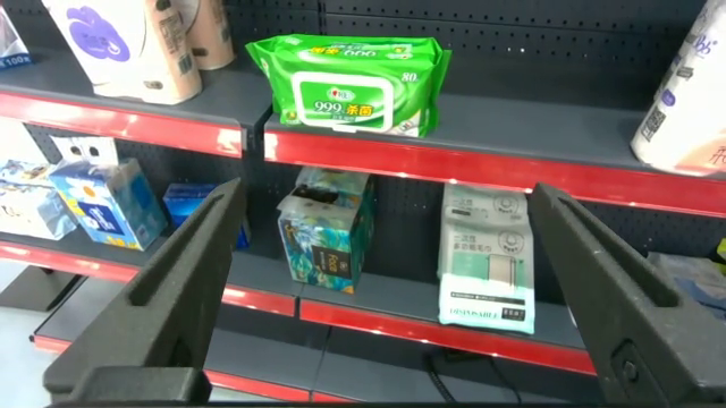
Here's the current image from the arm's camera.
What's the overall length of the green wipes pack at (347,86), in millimetres? Leave out the unit.
194
Can I get the width of the green wipes pack at (347,86), in millimetres? Leave out the unit.
106
Need depth of the green wipes pack at (347,86) from the camera. Give it in millimetres. Leave out the unit.
402
